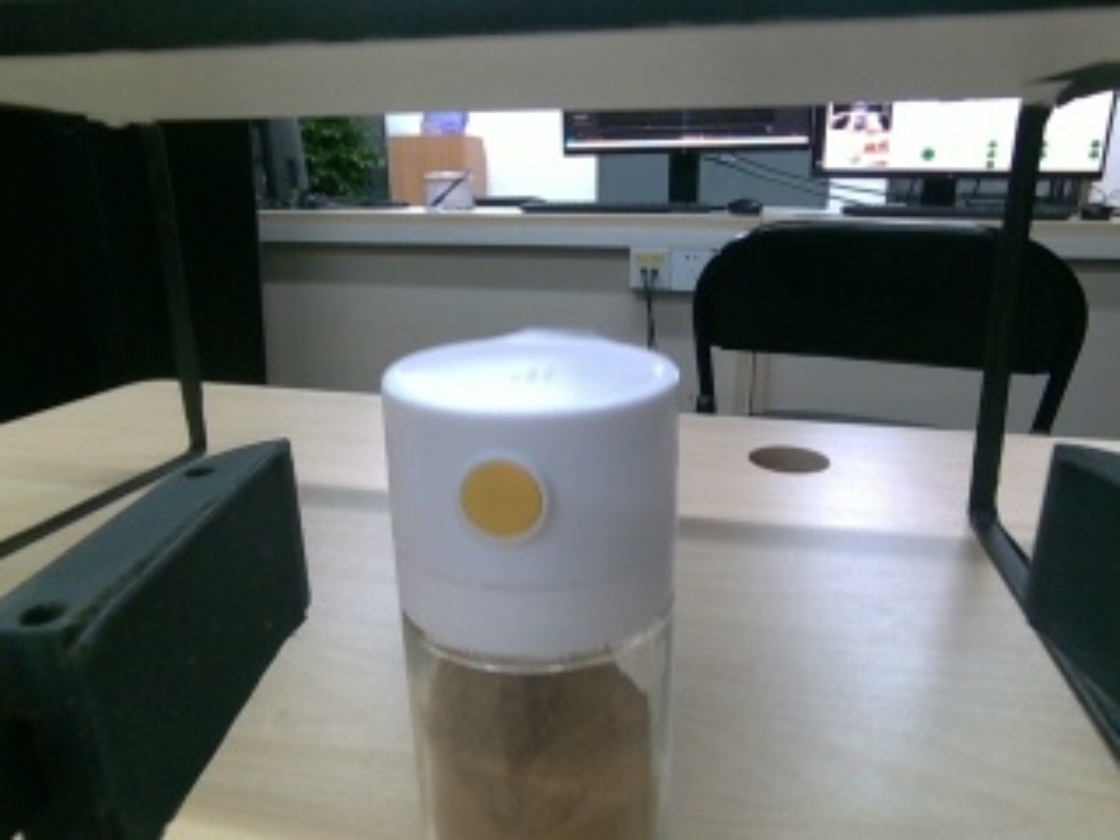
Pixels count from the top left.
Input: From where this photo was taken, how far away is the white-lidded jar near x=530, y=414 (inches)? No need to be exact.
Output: 5 inches
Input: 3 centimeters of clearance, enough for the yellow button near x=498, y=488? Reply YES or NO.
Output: YES
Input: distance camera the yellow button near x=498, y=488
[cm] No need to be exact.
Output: 13 centimeters
